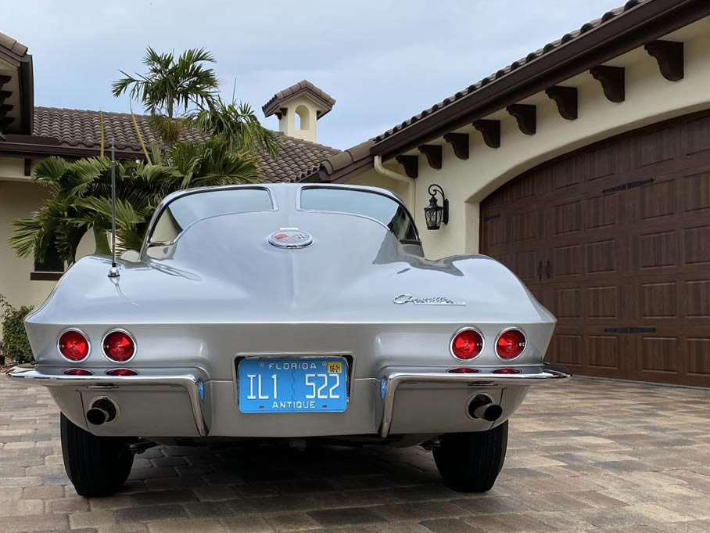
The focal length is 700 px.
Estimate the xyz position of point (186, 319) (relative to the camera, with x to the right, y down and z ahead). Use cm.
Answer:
(-54, 17, 219)

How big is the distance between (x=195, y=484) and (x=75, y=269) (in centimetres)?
117

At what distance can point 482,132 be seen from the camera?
372 inches

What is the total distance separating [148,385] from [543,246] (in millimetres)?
7384

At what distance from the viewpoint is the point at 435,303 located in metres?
2.40

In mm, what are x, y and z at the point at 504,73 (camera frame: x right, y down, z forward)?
(1712, -2235, 8467)

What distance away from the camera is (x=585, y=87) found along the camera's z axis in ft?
26.9

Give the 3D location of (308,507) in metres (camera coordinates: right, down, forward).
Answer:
(-0.19, 0.96, 2.75)

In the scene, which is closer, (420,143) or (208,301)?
(208,301)

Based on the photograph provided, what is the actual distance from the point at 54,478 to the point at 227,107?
7.69 meters

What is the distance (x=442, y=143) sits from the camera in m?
10.5

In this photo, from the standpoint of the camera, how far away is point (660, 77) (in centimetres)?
734

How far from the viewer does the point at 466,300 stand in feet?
7.97

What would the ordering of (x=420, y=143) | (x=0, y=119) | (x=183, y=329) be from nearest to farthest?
(x=183, y=329), (x=420, y=143), (x=0, y=119)

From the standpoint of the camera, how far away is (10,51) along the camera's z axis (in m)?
10.7

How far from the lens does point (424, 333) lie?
7.56ft

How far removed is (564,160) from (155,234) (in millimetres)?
6431

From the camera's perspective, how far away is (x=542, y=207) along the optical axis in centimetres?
898

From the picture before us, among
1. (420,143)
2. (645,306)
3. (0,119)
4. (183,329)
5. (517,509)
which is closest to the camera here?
(183,329)

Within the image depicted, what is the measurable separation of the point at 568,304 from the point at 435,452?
5.76 metres

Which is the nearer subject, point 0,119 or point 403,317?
point 403,317

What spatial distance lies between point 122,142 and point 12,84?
2125mm
